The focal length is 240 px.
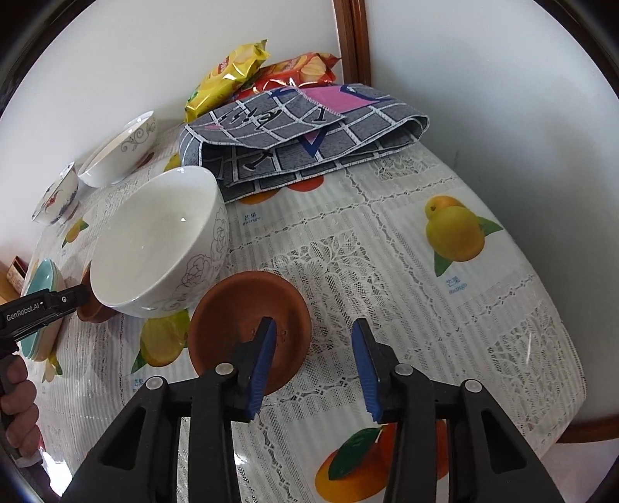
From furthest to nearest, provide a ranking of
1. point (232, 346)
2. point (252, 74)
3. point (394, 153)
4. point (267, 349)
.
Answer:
1. point (252, 74)
2. point (394, 153)
3. point (232, 346)
4. point (267, 349)

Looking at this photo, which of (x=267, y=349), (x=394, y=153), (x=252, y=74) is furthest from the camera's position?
(x=252, y=74)

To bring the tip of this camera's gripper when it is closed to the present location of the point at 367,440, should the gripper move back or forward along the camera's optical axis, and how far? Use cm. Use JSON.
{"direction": "back", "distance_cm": 2.5}

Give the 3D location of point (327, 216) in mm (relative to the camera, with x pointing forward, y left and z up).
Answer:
(188, -11, 38)

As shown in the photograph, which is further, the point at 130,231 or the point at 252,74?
the point at 252,74

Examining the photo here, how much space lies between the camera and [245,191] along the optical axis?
205 millimetres

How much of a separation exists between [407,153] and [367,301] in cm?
16.9

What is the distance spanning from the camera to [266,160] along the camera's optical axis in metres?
0.210

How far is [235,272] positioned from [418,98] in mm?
429

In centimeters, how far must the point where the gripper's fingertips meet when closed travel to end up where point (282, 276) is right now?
5.2

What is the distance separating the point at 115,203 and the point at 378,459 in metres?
0.439

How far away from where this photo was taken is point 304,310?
0.118 m

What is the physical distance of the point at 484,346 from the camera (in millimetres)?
119

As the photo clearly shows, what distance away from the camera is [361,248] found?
6.68 inches

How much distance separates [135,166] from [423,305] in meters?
0.474

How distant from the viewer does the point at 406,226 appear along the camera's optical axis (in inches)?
6.89

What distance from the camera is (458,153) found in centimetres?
31.2

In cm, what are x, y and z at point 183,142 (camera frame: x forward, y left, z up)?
(20.7, 14.3, 13.2)

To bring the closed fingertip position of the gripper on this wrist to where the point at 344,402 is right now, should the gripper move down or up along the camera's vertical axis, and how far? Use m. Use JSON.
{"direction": "down", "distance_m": 0.042}

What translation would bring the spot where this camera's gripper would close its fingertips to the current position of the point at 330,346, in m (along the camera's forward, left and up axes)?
(0.007, -0.009, -0.012)

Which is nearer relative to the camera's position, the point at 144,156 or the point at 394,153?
the point at 394,153

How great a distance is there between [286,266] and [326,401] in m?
0.095

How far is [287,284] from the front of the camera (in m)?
0.128

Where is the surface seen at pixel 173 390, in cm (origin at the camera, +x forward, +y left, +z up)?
(6.5, 5.0, -4.5)

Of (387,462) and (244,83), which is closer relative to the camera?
(387,462)

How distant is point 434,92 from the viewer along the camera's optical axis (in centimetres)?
28.7

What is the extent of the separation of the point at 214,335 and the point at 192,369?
41mm
